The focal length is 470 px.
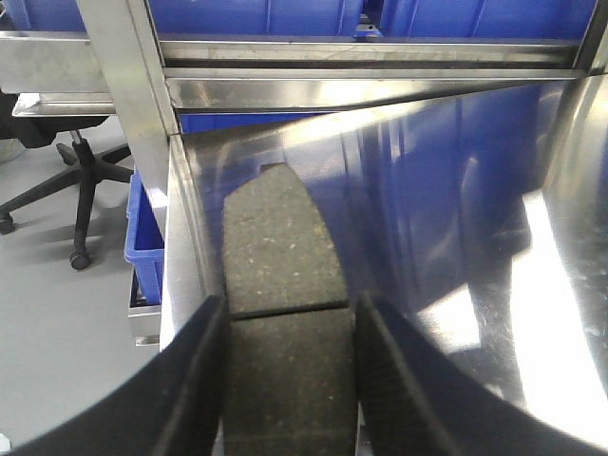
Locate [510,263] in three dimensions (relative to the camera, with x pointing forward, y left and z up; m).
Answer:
(0.405, -0.188, -0.049)

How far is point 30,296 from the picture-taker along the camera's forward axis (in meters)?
1.379

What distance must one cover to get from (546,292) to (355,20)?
16.88 inches

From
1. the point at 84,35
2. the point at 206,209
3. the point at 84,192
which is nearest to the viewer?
the point at 206,209

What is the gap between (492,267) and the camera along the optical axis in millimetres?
403

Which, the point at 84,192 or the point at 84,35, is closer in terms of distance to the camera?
the point at 84,35

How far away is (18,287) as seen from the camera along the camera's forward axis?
1405 mm

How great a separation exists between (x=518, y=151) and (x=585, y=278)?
7.26 inches

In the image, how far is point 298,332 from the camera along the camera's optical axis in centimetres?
10.3

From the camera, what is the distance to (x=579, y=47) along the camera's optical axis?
65.5 centimetres

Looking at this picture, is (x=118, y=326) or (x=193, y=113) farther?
(x=118, y=326)

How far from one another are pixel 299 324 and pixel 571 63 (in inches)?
28.91

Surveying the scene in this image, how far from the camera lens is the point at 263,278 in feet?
0.358

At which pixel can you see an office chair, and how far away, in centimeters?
(66, 181), 158.8 centimeters

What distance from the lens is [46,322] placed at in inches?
51.68

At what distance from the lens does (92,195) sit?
5.084ft

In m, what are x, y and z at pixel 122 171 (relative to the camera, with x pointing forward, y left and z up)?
(1.588, 0.572, 0.121)

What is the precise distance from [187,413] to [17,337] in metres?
1.447
